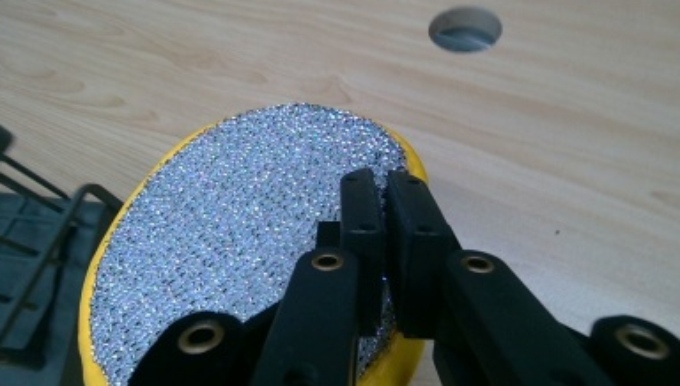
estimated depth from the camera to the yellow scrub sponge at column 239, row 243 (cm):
12.5
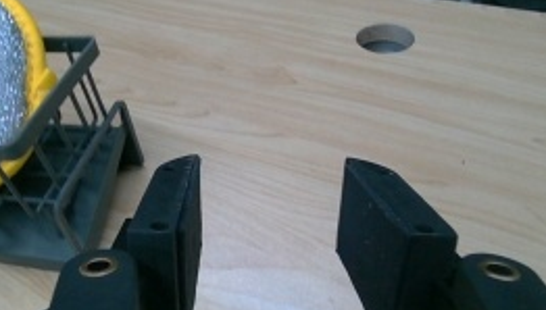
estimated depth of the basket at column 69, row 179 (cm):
22.6
